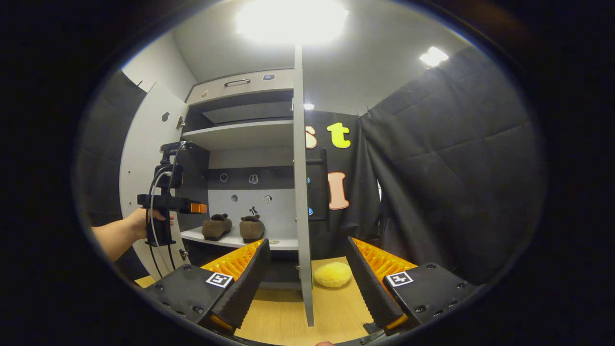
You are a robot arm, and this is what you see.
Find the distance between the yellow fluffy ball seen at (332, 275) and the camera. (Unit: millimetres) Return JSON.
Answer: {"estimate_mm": 565}
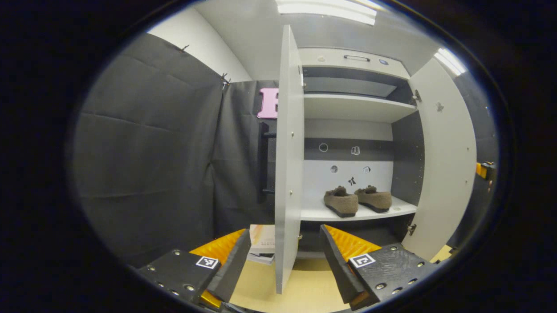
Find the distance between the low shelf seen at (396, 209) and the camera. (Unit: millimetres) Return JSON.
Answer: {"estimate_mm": 379}
